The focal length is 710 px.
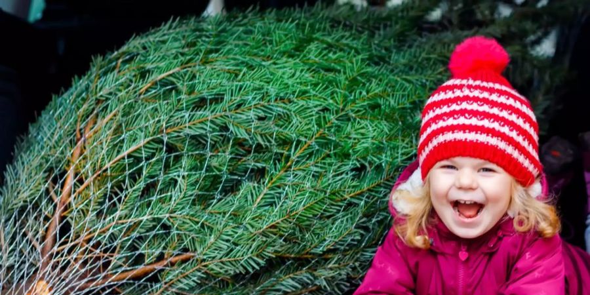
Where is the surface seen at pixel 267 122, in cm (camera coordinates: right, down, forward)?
(-5, -4, 121)

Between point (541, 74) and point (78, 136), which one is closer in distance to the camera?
point (78, 136)

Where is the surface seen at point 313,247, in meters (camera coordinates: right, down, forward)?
(0.03, 0.17, 1.18)

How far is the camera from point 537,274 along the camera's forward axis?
1133 mm

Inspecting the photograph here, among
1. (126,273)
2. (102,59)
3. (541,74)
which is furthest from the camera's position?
(541,74)

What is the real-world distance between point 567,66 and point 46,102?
1.32 meters

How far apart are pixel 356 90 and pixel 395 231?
0.27 meters

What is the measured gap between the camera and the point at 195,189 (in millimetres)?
1162

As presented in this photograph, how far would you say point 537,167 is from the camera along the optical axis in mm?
1162

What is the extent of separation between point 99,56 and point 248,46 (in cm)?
29

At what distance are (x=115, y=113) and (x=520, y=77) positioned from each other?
0.96 m

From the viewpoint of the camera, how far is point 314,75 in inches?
50.9

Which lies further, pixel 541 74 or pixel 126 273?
pixel 541 74

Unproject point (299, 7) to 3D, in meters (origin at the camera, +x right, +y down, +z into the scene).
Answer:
(0.01, -0.37, 1.87)

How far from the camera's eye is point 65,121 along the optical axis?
1.27m

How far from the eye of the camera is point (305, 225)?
1172 millimetres

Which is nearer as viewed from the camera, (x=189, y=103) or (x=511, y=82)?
(x=189, y=103)

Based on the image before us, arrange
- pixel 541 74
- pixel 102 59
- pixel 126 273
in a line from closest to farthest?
pixel 126 273, pixel 102 59, pixel 541 74

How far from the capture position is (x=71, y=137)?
48.6 inches

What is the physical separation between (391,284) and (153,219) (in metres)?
0.41

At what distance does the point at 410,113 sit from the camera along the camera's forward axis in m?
1.36

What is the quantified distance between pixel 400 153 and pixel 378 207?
108 millimetres

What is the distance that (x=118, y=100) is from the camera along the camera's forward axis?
4.08 feet
